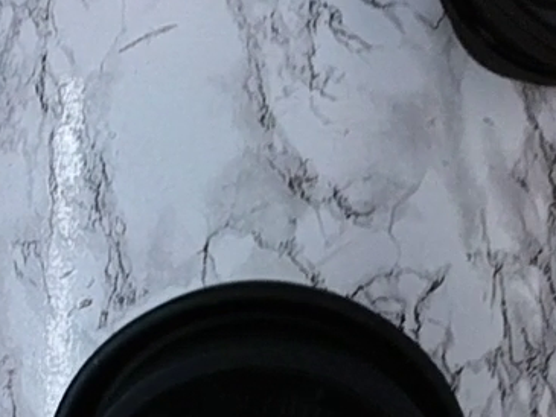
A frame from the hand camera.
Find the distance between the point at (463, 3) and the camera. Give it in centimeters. Close to 20.0cm.
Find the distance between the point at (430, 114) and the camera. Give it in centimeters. Close to 22.6cm.
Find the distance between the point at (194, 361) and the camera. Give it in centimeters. Close to 8.5cm.
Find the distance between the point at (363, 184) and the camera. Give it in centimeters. Close to 21.9cm.
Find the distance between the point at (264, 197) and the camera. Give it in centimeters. Close to 21.6cm.
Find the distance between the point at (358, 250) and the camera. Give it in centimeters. Close to 21.4cm.
